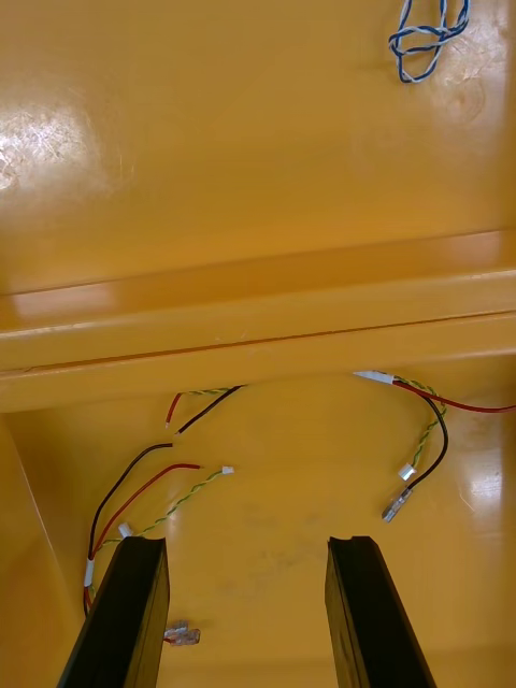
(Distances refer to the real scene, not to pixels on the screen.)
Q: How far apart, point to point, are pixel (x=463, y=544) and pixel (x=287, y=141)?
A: Around 9.5 in
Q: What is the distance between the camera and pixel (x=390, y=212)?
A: Around 7.6 in
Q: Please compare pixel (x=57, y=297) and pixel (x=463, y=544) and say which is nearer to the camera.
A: Pixel (x=57, y=297)
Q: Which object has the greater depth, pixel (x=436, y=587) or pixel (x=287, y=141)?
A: Pixel (x=436, y=587)
